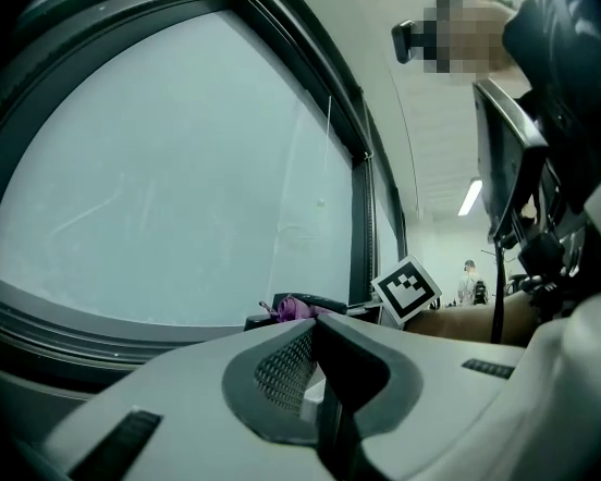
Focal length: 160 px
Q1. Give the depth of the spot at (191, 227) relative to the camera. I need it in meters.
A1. About 0.199 meters.

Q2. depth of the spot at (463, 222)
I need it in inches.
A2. About 78.2 inches.

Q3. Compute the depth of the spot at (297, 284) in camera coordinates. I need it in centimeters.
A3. About 35.7 centimeters.

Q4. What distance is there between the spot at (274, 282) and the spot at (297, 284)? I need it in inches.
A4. About 2.7 inches.

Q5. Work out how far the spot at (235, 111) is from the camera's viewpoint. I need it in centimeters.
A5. About 25.4 centimeters.

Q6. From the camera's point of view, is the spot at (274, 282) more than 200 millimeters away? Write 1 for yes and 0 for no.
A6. 1

